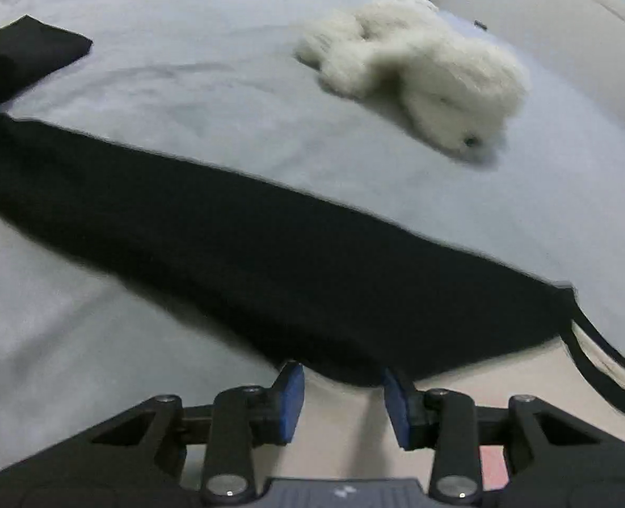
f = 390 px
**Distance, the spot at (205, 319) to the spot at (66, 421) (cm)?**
8.8

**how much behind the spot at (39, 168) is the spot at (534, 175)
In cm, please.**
18.1

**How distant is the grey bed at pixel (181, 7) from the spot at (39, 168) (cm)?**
45.8

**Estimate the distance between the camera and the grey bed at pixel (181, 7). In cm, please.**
52.6

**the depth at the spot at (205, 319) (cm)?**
19.1

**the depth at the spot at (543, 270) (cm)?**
28.6

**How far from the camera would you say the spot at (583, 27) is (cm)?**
150.9

